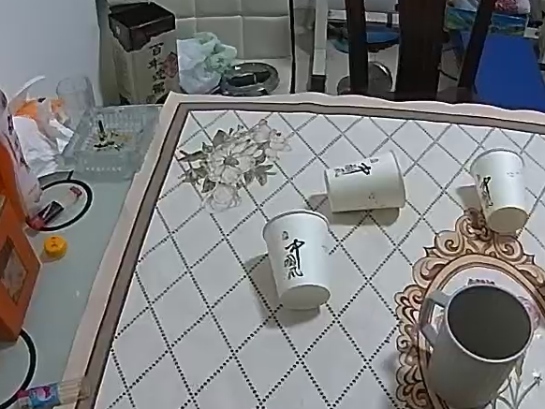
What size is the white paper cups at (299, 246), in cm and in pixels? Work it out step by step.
Actual size: about 10.8 cm
Edges: (292, 211), (312, 310)
Apparent size = sqrt((312 - 292)^2 + (310 - 211)^2) = 101 px
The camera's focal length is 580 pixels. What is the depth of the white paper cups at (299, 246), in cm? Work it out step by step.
Distance from the camera = focal length * actual size / apparent size = 580 * 10.8 / 101 = 62.0 cm
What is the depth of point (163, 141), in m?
0.82
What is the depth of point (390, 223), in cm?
69.4
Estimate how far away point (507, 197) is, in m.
0.64
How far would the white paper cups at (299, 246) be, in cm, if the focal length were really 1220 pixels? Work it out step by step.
Distance from the camera = focal length * actual size / apparent size = 1220 * 10.8 / 101 = 130.5 cm
